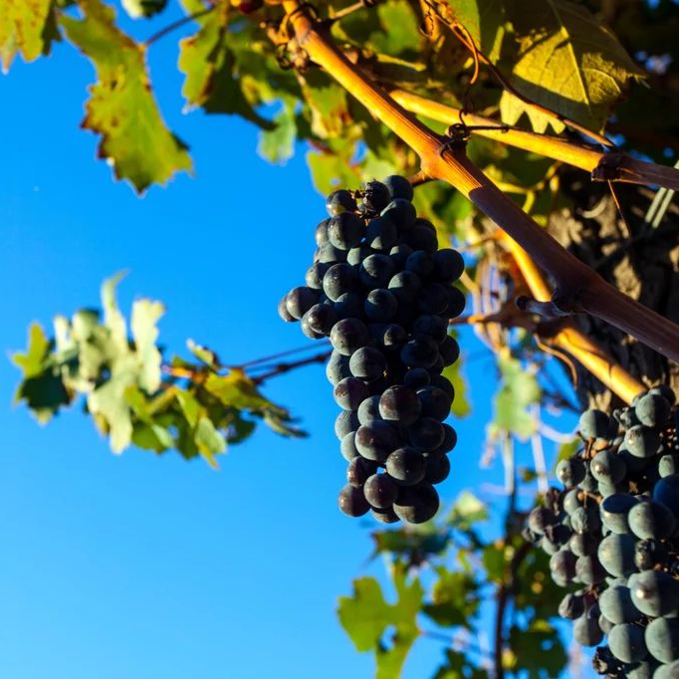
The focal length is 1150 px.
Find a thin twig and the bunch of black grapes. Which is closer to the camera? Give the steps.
Thin twig: at (276, 355), depth: about 67.8 cm
Bunch of black grapes: at (383, 344), depth: about 44.7 cm
Depths: 44.7 < 67.8
Closer to the camera: bunch of black grapes
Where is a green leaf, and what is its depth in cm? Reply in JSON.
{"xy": [382, 618], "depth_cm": 77.4}
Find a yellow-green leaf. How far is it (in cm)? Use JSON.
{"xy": [147, 341], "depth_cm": 73.3}
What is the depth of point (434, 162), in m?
0.468
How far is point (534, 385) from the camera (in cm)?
83.3
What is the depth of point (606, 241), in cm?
62.9
